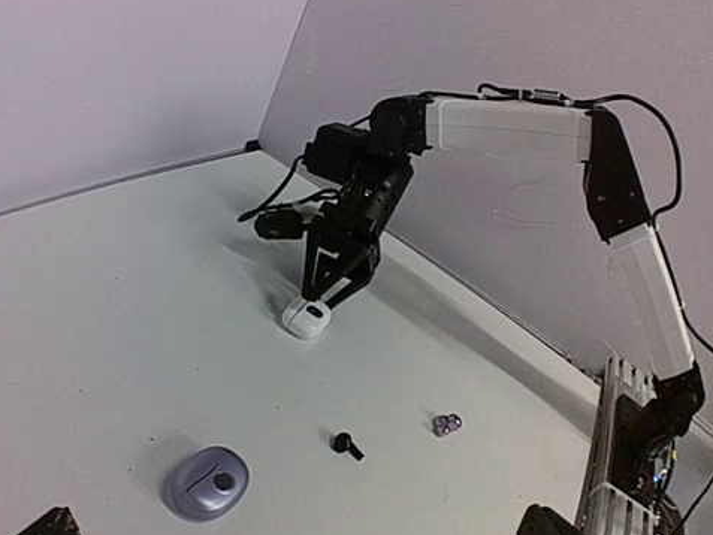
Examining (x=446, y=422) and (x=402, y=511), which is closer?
(x=402, y=511)

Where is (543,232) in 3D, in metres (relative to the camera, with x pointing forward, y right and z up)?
(0.765, 0.294, 0.056)

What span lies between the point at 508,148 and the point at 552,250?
0.312m

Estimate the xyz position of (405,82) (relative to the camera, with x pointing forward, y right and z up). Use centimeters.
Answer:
(78.2, 8.3, 29.6)

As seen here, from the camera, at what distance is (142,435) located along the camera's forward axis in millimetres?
365

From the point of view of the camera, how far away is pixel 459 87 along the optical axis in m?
0.748

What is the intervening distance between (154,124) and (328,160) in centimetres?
28.3

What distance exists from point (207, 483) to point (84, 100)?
18.74 inches

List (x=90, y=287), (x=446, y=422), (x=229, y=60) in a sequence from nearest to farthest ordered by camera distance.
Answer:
(x=90, y=287)
(x=446, y=422)
(x=229, y=60)

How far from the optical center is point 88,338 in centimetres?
41.6

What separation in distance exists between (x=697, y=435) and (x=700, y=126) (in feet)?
1.643

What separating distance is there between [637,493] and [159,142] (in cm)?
81.7

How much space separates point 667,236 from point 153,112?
779 millimetres

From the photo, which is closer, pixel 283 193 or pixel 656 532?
pixel 656 532

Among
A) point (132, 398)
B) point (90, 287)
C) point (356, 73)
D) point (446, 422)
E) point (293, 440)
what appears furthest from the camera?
point (356, 73)

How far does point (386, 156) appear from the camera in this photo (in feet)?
1.810

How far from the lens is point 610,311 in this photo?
2.469 ft

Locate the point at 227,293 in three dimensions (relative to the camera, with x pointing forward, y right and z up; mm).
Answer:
(549, -142, -29)

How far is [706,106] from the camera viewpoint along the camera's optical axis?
1.929ft

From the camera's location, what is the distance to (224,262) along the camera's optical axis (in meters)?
0.592

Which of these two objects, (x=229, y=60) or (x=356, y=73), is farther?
(x=356, y=73)

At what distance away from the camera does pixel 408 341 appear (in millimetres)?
615

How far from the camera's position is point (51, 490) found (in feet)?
0.952
